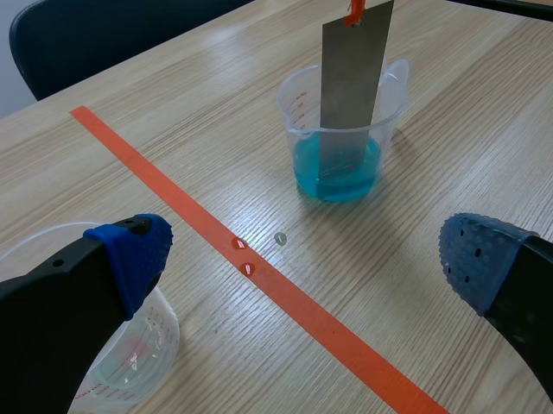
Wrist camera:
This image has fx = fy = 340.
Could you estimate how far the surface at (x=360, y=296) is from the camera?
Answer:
Roughly 23.8 centimetres.
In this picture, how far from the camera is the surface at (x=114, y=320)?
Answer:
Roughly 8.9 centimetres.
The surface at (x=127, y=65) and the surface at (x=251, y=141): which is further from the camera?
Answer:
The surface at (x=127, y=65).
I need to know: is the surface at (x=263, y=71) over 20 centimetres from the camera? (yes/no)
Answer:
Yes.
